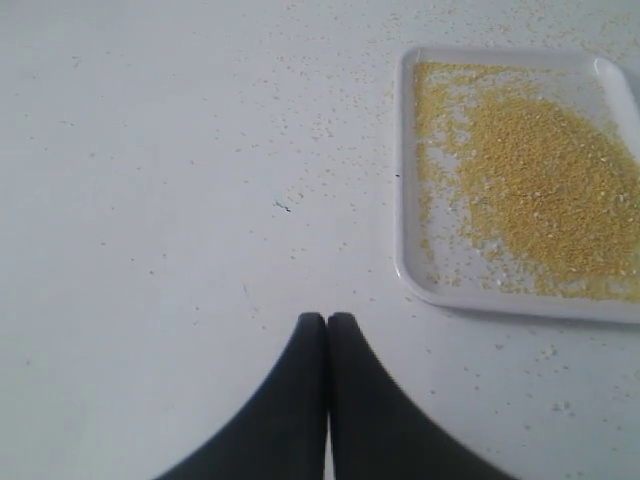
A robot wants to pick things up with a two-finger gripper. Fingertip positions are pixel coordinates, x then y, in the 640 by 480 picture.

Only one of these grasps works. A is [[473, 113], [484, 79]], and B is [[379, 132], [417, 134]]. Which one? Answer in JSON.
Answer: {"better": "B", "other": "misses"}

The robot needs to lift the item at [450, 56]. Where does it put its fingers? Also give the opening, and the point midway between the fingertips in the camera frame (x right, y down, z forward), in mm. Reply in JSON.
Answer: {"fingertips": [[385, 133], [412, 135]], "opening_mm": 22, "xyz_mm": [64, -66, 393]}

